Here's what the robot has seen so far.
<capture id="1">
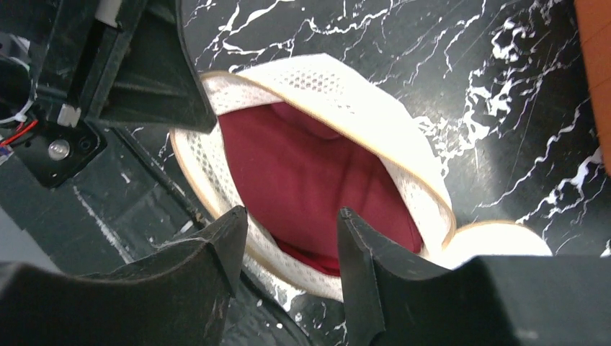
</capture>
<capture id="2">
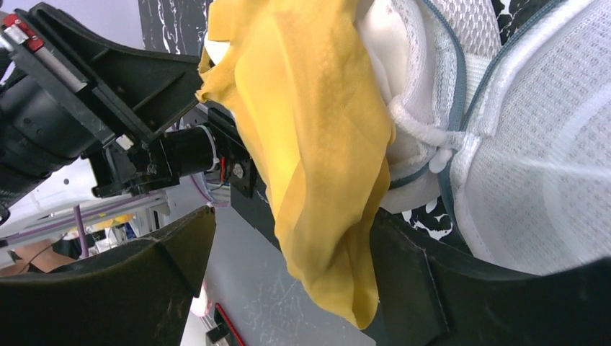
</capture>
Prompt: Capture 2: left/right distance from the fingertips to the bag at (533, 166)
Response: It's 123 mm to the right.

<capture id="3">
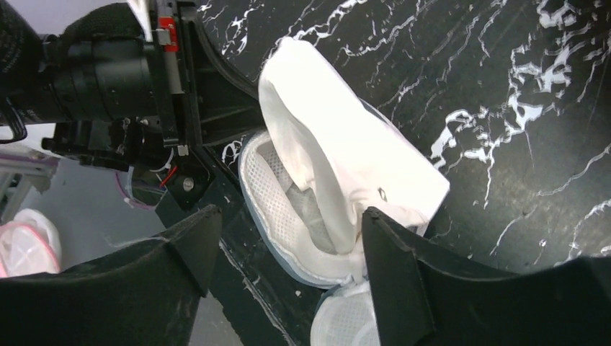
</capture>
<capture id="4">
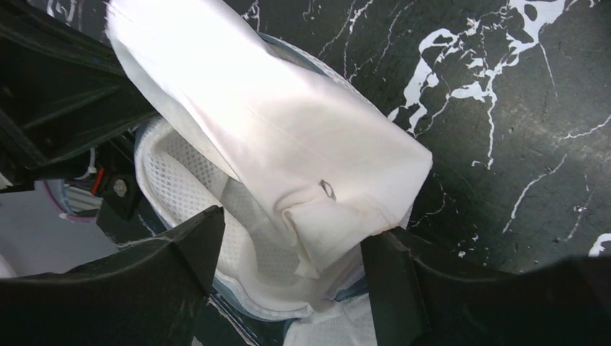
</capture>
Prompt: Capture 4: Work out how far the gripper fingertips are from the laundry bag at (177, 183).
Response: I'd put it at 91 mm.

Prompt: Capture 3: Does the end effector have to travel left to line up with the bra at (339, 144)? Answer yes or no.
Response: No

